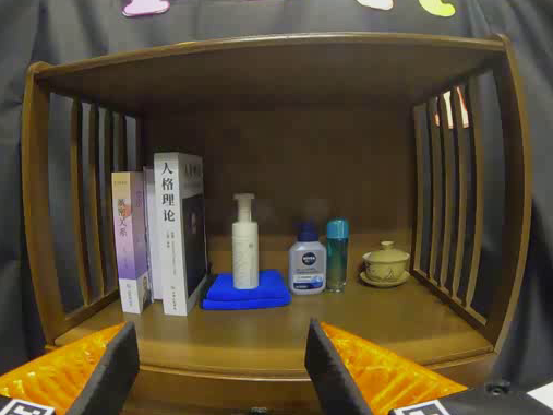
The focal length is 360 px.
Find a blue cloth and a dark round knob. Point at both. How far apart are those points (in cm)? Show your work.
Blue cloth: at (225, 296), depth: about 51.7 cm
Dark round knob: at (259, 414), depth: about 30.8 cm
Offset across the image: about 9.7 cm
Depth offset = 51.7 - 30.8 = 20.9 cm
Total distance = sqrt(offset across the image^2 + depth offset^2) = sqrt(9.7^2 + 20.9^2) = 23.0 cm
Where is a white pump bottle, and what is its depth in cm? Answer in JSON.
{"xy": [244, 228], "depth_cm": 57.3}
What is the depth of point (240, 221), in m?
0.586
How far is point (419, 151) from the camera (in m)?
0.581
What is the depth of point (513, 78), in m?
0.276
